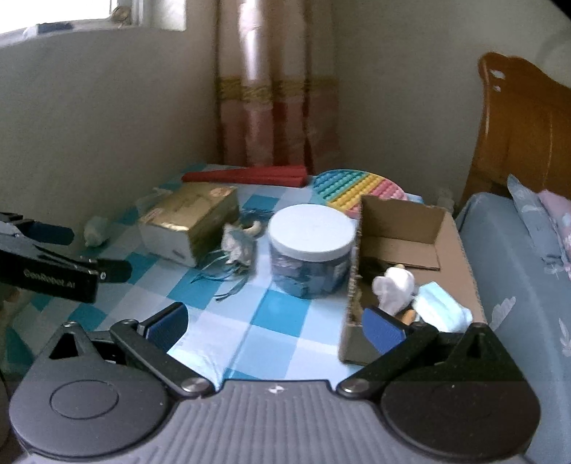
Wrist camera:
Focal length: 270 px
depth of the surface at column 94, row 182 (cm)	37.1
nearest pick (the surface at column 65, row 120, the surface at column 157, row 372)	surface at column 157, row 372
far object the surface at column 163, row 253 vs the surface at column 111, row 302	surface at column 163, row 253
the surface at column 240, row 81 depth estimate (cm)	63.4
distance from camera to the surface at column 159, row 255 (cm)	35.7
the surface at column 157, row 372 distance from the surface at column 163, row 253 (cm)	31.0
